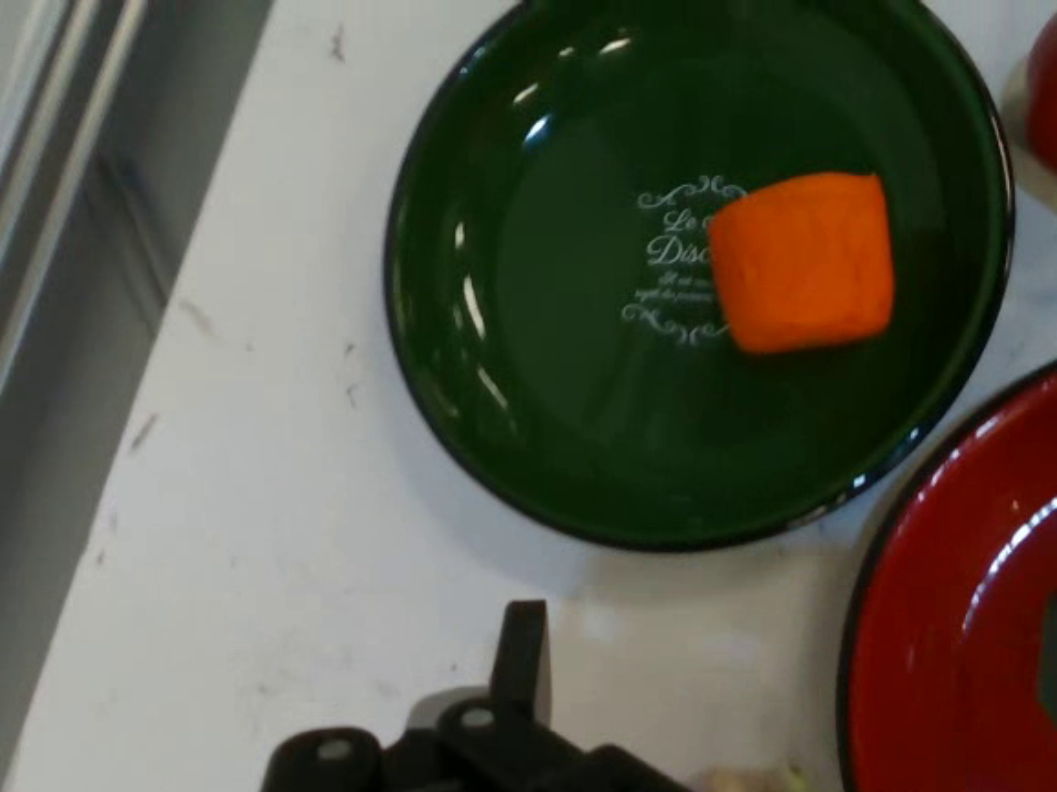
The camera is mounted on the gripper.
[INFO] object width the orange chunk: 2.2 inches
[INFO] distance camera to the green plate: 16.8 inches
